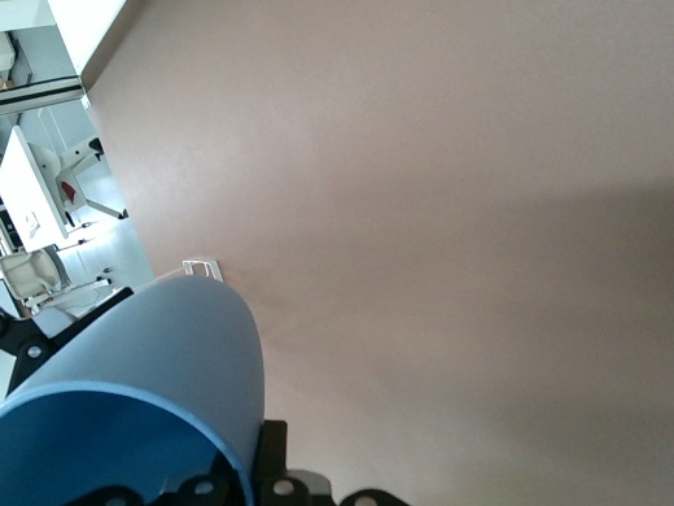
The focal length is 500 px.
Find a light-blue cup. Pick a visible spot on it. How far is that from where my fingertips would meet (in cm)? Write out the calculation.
Where the fingertips would meet: at (259, 450), depth ≈ 16.4 cm
Light-blue cup: at (95, 415), depth ≈ 18.5 cm
Forward = object depth − fingertip depth = 18.5 − 16.4 = 2.1 cm
Right of the fingertips ≈ -6.2 cm
Down from the fingertips ≈ -0.5 cm
Total distance = √(forward² + right² + down²) = √(2.1² + (-6.2)² + (-0.5)²) = 6.6 cm
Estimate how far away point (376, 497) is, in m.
0.109
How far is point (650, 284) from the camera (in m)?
0.353
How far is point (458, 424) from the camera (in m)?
0.572
